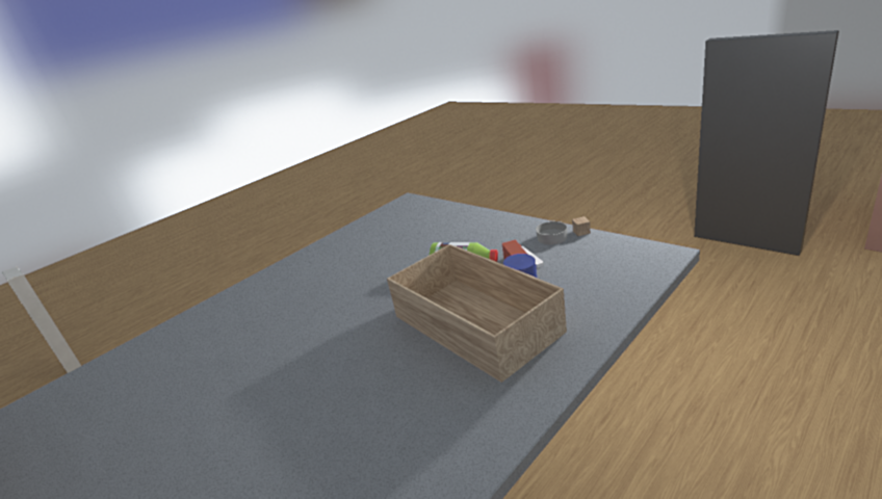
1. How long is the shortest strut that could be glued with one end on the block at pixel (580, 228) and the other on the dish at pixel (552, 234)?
0.019 m
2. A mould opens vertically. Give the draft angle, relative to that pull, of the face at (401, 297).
0 deg
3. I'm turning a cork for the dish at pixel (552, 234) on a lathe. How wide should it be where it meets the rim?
0.073 m
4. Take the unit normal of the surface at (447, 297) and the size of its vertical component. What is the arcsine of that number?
90 deg
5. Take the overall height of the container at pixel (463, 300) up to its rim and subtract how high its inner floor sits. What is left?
0.091 m
